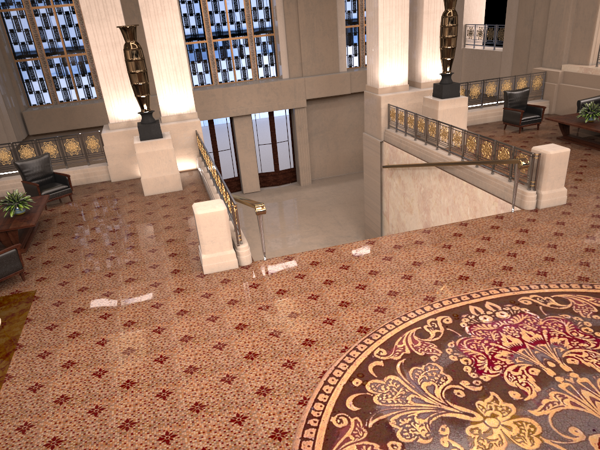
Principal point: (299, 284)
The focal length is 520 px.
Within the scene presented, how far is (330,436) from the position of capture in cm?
391

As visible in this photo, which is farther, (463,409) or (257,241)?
(257,241)

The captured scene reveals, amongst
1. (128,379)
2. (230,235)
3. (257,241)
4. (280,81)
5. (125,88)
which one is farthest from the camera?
(280,81)

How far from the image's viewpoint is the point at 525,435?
12.4ft

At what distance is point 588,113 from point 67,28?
14.4 metres

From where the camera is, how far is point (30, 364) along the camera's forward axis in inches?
199

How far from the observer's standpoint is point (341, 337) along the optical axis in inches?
198

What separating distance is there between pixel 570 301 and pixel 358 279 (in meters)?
2.23

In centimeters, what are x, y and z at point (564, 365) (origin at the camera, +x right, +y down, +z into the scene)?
(226, 69, 442)

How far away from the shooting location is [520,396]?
4.12 meters

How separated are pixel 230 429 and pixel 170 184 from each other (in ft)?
21.3

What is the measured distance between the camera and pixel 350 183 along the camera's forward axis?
61.4 feet

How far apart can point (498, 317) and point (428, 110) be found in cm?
689

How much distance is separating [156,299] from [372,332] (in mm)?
2572

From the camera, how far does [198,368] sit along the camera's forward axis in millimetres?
4776

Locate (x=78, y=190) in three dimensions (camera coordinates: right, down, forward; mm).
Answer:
(-4365, -1841, 10161)

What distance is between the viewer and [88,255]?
7.31 metres

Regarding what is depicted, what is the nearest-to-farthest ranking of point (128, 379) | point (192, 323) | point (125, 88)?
1. point (128, 379)
2. point (192, 323)
3. point (125, 88)

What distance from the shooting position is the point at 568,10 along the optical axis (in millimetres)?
11907

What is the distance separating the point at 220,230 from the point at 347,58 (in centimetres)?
1419

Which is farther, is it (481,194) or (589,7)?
(589,7)

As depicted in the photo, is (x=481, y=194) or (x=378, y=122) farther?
(x=378, y=122)

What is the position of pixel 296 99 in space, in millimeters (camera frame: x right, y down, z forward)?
(-128, -6196, 17348)
